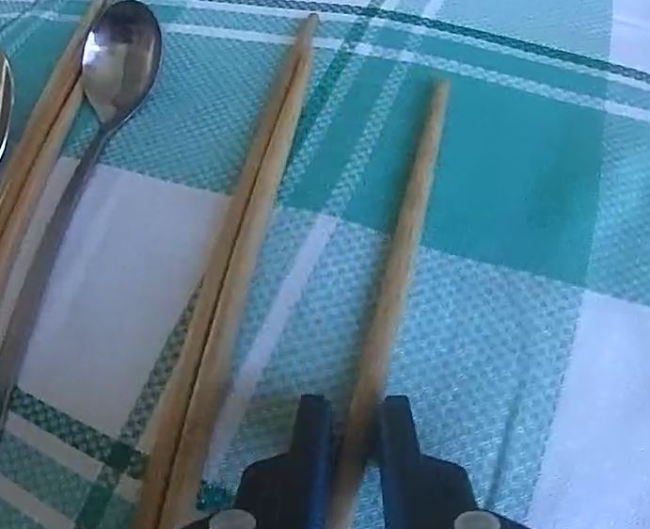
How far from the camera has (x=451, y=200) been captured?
15.7 cm

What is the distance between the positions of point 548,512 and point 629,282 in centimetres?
6.5

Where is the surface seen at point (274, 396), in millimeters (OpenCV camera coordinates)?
(-12, 31, 131)

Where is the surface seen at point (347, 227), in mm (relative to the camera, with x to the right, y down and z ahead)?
(6, -10, 154)

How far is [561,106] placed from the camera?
17.4 centimetres

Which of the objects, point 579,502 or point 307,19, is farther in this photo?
point 307,19

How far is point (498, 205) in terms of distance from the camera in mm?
155

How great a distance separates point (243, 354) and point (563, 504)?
0.08m

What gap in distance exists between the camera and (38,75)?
0.691ft

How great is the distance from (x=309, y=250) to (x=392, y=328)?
3.1cm

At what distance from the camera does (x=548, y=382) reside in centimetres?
12.7

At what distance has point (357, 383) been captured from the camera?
131 mm

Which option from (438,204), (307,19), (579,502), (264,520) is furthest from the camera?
(307,19)

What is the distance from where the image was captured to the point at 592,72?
181 millimetres

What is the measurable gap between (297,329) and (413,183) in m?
0.05

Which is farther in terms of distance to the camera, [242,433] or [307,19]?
[307,19]

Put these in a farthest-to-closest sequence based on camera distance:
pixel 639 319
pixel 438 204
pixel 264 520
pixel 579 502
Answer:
pixel 438 204, pixel 639 319, pixel 579 502, pixel 264 520

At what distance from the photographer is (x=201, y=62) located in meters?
0.20

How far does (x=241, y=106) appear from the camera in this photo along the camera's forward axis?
18.5 centimetres

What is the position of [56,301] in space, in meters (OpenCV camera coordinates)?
(-0.076, 0.011, 0.151)

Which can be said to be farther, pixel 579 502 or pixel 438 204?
pixel 438 204

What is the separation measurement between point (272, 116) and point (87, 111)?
0.07 m

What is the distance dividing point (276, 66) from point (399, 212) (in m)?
0.08
